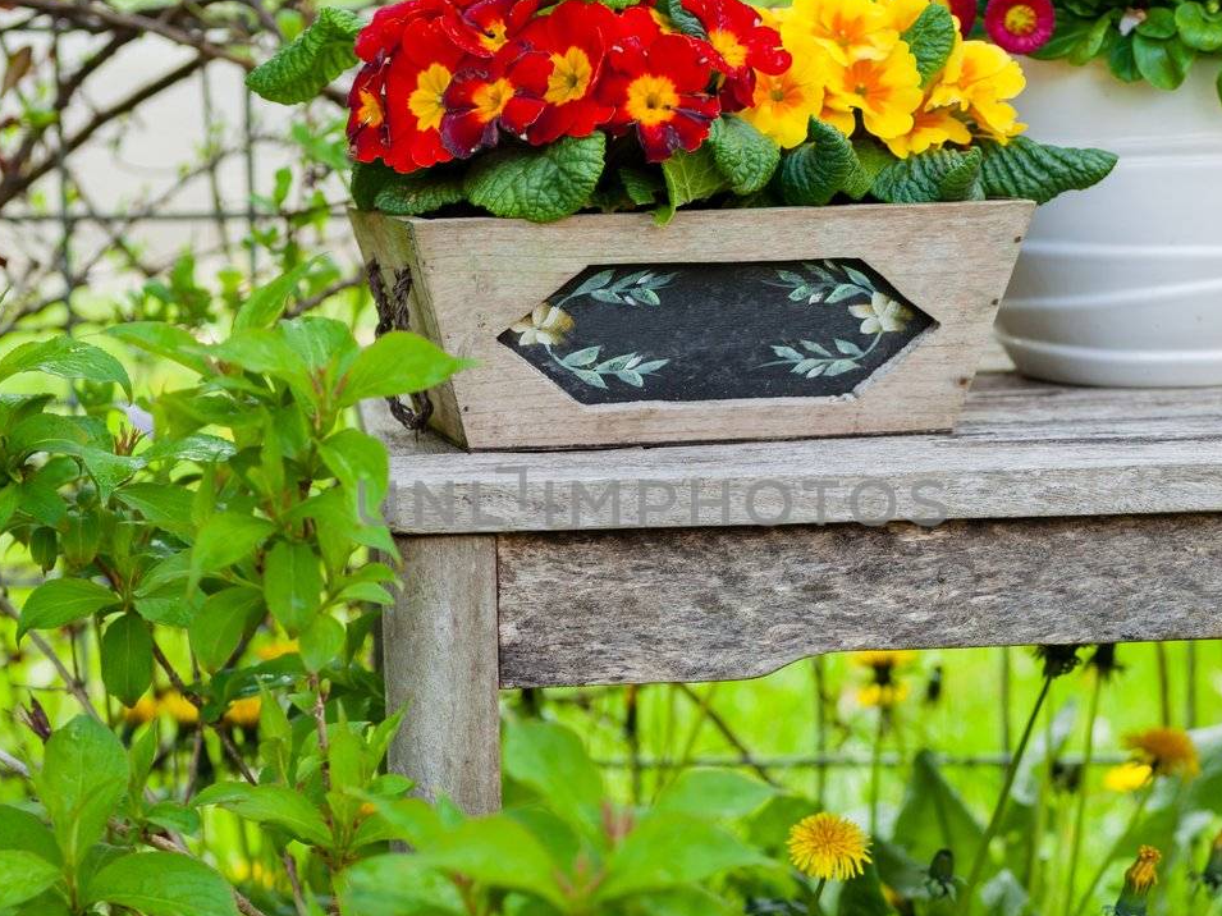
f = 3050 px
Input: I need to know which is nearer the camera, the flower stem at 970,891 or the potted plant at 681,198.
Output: potted plant
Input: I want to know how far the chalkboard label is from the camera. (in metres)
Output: 1.24
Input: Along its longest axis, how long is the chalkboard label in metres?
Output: 0.18
